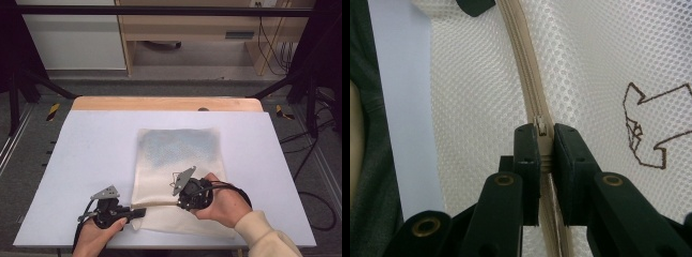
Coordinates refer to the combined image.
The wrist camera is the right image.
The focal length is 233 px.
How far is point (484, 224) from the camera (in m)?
0.05
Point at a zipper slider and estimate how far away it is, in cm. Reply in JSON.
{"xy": [540, 127], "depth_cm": 10.0}
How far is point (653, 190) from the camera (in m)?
0.16
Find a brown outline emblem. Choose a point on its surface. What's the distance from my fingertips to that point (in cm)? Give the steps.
Where the fingertips would meet: pixel (542, 142), depth: about 11.2 cm
Brown outline emblem: pixel (660, 125), depth: about 16.3 cm
Ahead = object depth - fingertip depth = 16.3 - 11.2 = 5.1 cm
Right of the fingertips: about 8.8 cm
Down from the fingertips: about -0.8 cm
Straight-line distance = sqrt(ahead^2 + right^2 + down^2) = sqrt(5.1^2 + 8.8^2 + (-0.8)^2) = 10.2 cm
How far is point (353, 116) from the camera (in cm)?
23.3
